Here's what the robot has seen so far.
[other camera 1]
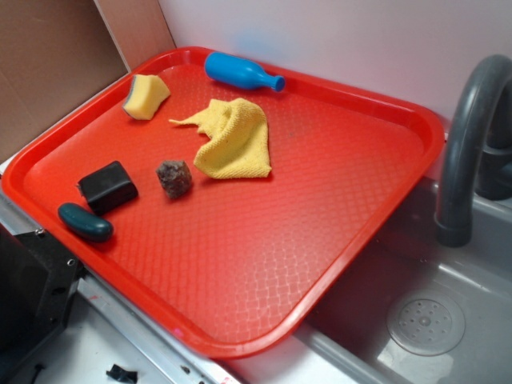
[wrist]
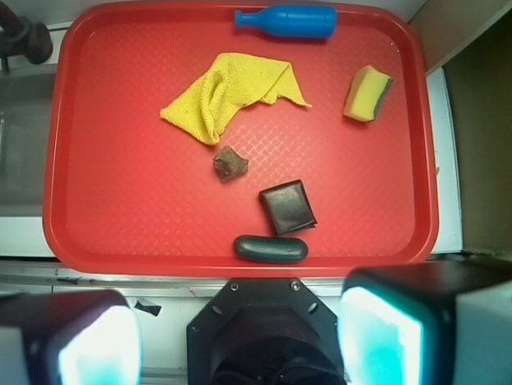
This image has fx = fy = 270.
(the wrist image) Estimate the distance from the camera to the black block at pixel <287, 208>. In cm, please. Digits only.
27.9
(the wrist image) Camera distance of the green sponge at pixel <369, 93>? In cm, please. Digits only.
29.3
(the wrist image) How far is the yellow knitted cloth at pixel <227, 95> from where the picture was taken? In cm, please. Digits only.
29.5
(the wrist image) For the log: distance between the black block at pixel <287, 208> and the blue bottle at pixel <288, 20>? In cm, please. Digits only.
20.5
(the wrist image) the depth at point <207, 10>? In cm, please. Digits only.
30.1
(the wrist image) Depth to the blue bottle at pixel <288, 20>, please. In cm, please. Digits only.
29.3
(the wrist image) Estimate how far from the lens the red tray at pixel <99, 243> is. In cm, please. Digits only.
27.7
